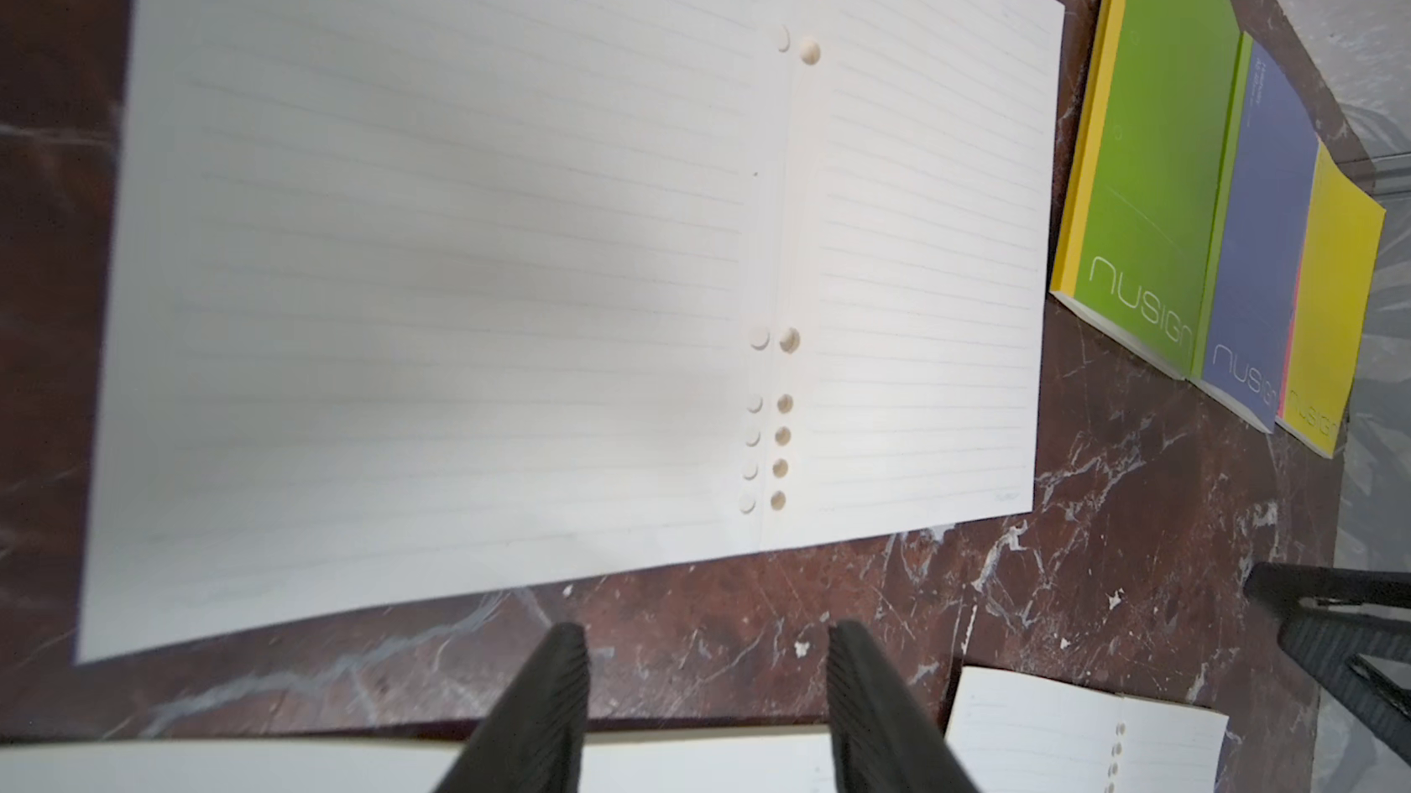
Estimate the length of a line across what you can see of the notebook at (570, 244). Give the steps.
Real size ≈ 29.5 cm
Opposite edges: (114, 244), (1044, 244)
Apparent size = 1044 - 114 = 930 px
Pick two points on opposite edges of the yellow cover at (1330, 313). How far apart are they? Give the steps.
Real size ≈ 21.0 cm
Opposite edges: (1310, 447), (1351, 183)
Apparent size = √((1351 - 1310)² + (447 - 183)²) = 267 px
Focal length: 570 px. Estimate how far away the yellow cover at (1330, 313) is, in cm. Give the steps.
Distance from the camera = focal length × real size / apparent size = 570 × 21.0 / 267 = 44.8 cm
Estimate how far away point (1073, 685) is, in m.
0.279
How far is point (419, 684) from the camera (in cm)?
13.0
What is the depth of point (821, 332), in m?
0.185
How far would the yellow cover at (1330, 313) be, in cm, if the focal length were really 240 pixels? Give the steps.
Distance from the camera = focal length × real size / apparent size = 240 × 21.0 / 267 = 18.9 cm
